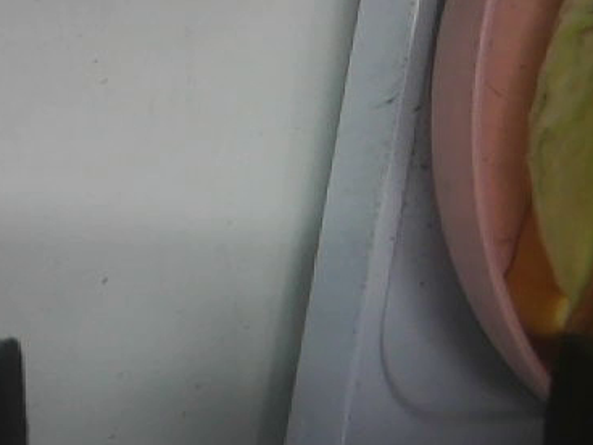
**what depth is the spot at pixel (353, 50) at
[cm] Just the number.**
24.3

**From the camera, how far is the spot at pixel (561, 142) (cm)? Just the number.**
23.1

**Report the depth value at the spot at pixel (503, 221). [cm] Just the number.**
23.6

